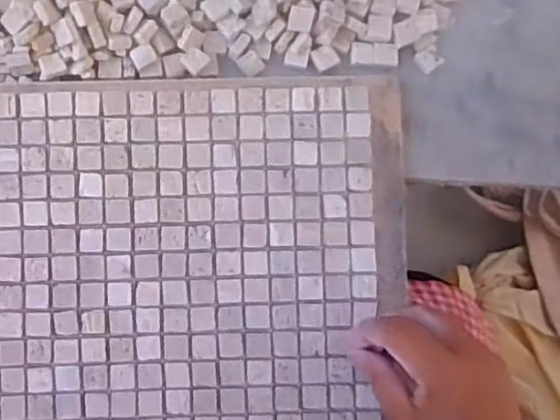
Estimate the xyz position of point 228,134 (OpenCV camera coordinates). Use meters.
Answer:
(-0.035, -0.048, 0.433)

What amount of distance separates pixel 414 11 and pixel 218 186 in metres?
0.173

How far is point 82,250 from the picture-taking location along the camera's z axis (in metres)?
0.405

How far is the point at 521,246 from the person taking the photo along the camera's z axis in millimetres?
971

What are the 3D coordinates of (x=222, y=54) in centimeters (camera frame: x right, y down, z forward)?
(-4.1, -10.2, 44.9)

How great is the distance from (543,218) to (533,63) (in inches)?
20.92

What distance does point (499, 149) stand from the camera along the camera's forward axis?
1.578 ft

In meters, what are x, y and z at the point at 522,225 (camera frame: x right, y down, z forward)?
(0.313, 0.025, 0.976)

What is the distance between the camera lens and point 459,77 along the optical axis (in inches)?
19.00

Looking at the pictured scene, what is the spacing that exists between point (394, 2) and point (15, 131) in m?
0.262

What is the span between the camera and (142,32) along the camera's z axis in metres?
0.429

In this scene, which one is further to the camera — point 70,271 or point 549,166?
point 549,166

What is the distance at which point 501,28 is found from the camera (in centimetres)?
50.0

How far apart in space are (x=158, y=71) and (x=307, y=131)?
0.346 feet

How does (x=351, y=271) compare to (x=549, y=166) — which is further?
(x=549, y=166)

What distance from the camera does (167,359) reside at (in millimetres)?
407

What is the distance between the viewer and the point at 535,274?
3.193 feet

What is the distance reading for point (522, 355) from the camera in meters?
0.911

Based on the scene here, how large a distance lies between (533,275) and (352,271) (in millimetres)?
600

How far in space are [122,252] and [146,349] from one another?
0.209 feet
